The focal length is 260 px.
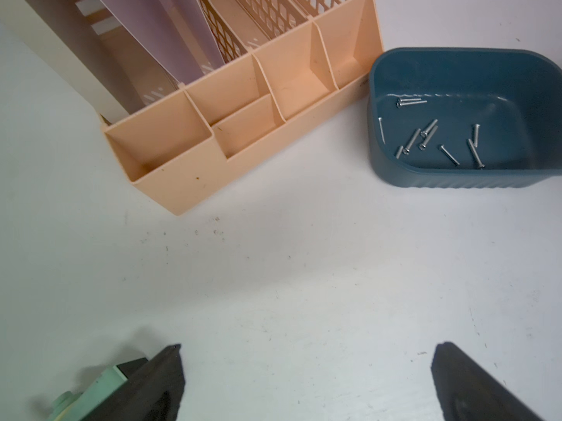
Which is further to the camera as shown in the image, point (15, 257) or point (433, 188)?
point (15, 257)

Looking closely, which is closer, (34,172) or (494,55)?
(494,55)

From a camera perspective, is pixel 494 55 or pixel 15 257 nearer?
pixel 494 55

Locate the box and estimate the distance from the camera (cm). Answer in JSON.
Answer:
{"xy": [466, 180], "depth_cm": 27.3}

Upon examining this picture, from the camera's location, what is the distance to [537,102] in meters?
0.308

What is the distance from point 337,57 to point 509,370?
407mm

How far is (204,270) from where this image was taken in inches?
12.10

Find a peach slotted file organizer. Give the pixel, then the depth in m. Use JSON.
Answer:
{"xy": [194, 181], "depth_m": 0.288}

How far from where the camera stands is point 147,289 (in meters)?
0.307

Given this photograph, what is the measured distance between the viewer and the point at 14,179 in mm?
367

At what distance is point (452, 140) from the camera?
330mm

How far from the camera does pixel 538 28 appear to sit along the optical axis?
1.261ft

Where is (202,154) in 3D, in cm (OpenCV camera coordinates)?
(-7.3, -5.0, 25.9)

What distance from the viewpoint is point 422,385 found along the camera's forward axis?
0.250 metres

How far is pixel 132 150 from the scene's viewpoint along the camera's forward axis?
0.292 meters

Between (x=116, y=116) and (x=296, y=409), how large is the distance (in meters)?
0.315

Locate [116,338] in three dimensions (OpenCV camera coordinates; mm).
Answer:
(-168, 125, 295)

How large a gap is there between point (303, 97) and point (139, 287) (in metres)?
0.285
